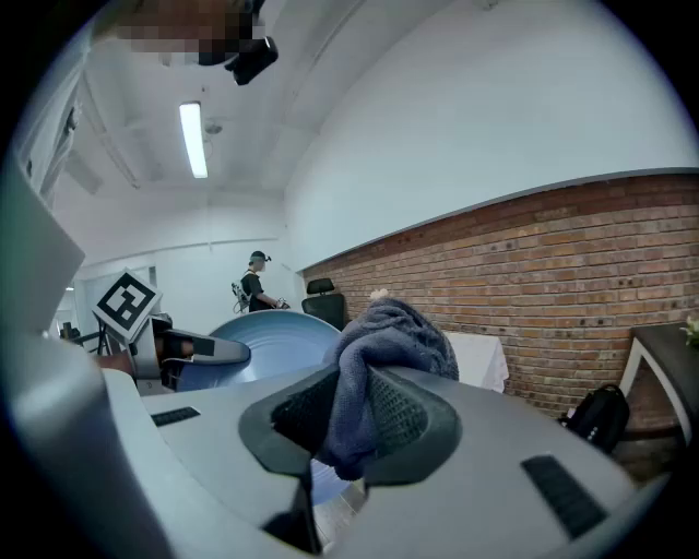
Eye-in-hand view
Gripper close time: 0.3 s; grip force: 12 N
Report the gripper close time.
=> The gripper close time is 0.3 s.
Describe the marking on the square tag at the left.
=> Black and white blocky marker pattern
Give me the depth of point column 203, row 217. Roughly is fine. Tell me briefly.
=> Around 2.4m.
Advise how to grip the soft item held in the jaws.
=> Pinch a thick fold firmly
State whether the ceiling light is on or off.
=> On
